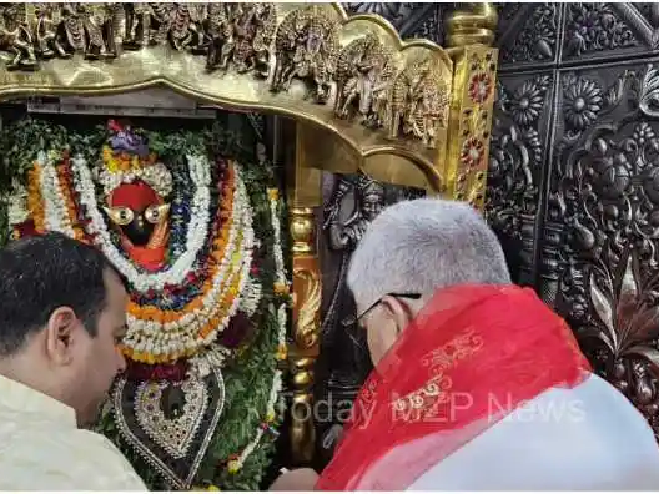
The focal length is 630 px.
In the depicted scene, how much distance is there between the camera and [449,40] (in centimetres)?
157

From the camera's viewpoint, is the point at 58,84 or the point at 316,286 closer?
the point at 58,84

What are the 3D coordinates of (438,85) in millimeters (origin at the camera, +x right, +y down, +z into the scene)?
(257, -381, 1509)

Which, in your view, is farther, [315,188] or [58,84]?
[315,188]

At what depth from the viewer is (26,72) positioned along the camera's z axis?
1.19m

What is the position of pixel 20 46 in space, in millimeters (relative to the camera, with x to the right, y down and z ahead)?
(-573, -372, 1154)

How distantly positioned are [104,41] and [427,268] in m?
0.76

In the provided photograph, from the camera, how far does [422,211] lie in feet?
3.55

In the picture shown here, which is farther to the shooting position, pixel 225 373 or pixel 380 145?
pixel 225 373

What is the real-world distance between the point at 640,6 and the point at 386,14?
68 cm

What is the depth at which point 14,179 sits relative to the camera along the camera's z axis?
1.60m

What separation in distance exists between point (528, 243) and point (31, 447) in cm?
136

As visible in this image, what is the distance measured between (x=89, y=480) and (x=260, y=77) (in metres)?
0.89

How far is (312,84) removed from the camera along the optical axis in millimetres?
1391

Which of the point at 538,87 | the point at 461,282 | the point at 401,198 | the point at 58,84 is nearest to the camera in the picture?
the point at 461,282

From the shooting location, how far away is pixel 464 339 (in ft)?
3.22

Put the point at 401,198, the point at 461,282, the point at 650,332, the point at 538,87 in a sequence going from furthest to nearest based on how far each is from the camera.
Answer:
the point at 401,198, the point at 538,87, the point at 650,332, the point at 461,282

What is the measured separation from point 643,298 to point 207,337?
110cm

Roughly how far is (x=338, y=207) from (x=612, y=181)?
2.61ft

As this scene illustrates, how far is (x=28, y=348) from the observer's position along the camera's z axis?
0.89 m

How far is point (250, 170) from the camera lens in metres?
1.84

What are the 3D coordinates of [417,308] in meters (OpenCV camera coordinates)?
(0.14, 0.10, 1.03)

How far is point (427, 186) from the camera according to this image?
1608 millimetres
